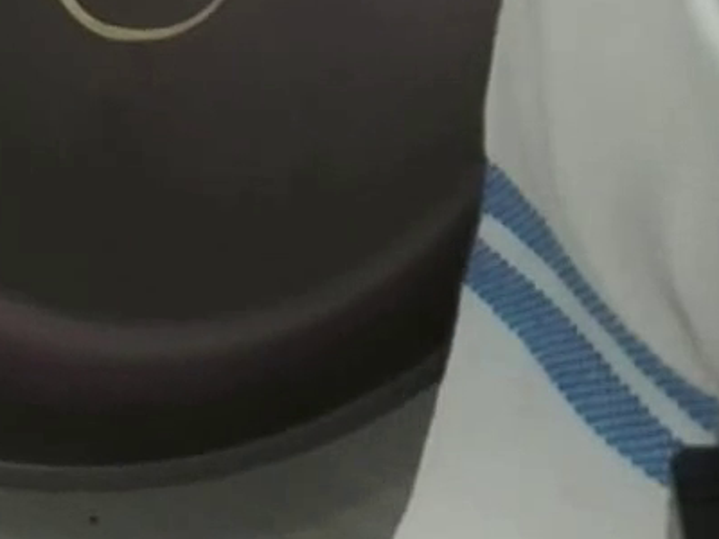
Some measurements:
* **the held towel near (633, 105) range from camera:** 16 centimetres
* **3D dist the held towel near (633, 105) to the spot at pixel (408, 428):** 25 centimetres
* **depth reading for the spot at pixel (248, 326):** 40 centimetres
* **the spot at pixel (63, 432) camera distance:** 37 centimetres
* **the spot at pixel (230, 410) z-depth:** 37 centimetres
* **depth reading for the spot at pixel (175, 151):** 41 centimetres
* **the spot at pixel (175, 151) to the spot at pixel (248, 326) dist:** 6 centimetres
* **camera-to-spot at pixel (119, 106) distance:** 41 centimetres
